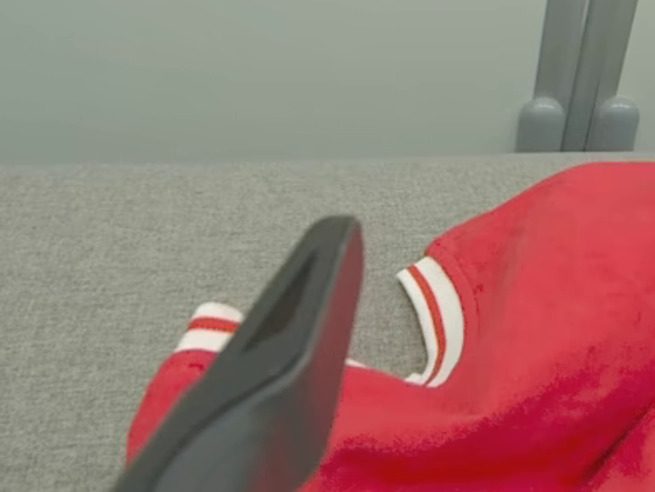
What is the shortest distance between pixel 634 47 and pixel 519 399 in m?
0.546

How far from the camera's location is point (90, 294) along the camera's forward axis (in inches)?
11.76

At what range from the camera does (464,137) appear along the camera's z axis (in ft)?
2.254

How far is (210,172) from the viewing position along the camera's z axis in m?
0.364

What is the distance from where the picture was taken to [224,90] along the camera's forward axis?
2.166 ft

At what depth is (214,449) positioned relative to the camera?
0.252 ft

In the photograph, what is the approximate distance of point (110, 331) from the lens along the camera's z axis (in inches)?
11.14

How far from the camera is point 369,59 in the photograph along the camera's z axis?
64.1 centimetres

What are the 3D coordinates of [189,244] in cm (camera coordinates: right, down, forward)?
(-5.0, -0.1, 32.1)

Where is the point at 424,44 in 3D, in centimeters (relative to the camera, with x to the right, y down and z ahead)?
(7.6, -16.0, 63.1)

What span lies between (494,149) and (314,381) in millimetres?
633

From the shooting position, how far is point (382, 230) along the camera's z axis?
0.325 m

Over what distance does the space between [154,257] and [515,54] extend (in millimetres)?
417

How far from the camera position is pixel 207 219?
1.095 feet

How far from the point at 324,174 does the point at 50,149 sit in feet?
1.294

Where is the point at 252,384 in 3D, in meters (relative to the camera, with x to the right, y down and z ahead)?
(-0.007, 0.013, 0.082)
